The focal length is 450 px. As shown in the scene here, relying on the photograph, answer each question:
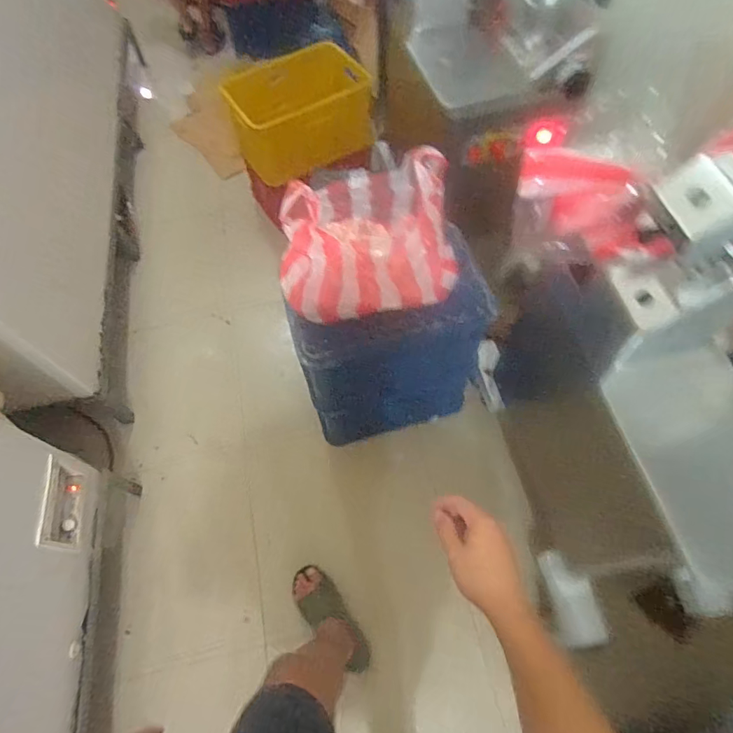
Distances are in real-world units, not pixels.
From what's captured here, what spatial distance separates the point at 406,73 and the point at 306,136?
42.3 centimetres

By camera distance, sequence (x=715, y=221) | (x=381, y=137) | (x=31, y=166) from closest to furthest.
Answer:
(x=715, y=221)
(x=31, y=166)
(x=381, y=137)

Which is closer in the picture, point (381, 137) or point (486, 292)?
point (486, 292)

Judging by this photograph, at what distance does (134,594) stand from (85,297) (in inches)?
36.97

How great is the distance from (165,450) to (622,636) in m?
1.472

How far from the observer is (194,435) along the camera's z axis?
157.5cm

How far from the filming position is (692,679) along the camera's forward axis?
1.071 meters

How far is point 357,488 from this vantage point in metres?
1.496

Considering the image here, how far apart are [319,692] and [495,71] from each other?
149.9cm

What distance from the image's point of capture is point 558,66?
1.137 meters

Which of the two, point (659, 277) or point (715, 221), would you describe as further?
point (659, 277)

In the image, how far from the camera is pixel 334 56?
175.5 centimetres

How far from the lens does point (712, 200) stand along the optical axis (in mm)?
493

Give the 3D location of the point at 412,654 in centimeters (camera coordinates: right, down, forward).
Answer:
(12.9, 82.3, 128.7)

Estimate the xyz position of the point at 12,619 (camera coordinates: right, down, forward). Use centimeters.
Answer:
(-74.5, 53.2, 92.4)

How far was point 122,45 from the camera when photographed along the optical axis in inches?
86.37

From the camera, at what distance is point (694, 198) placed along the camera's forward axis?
19.94 inches

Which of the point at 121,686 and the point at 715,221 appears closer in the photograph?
the point at 715,221

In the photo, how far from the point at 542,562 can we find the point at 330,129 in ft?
5.385

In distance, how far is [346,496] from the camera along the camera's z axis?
1488 millimetres

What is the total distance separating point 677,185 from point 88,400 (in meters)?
1.537

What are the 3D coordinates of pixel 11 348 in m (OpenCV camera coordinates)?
(-0.893, -0.045, 1.111)

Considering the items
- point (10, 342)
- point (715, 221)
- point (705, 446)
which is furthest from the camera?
point (10, 342)
